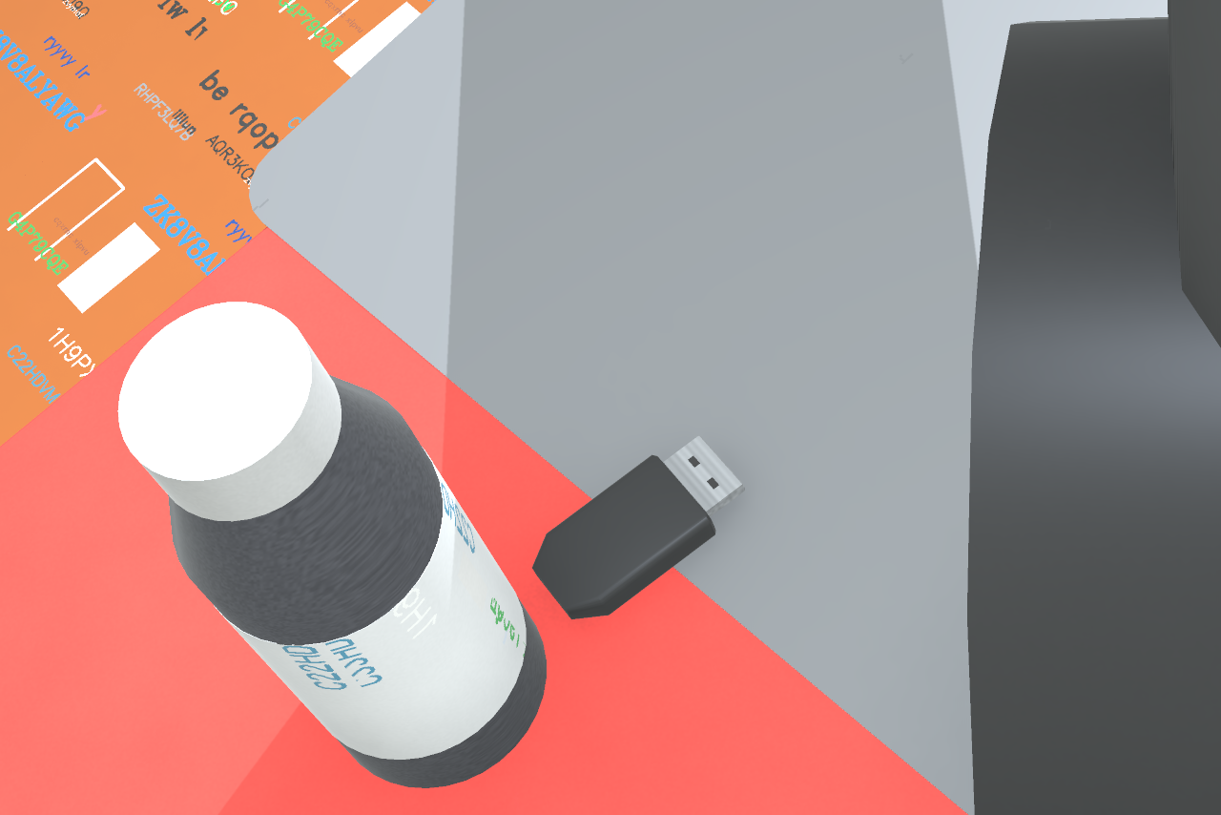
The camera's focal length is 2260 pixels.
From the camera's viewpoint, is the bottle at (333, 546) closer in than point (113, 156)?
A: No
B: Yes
B: Yes
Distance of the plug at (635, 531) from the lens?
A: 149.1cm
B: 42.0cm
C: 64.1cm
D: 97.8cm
B: 42.0cm
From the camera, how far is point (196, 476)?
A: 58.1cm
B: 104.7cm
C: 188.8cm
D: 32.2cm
D: 32.2cm
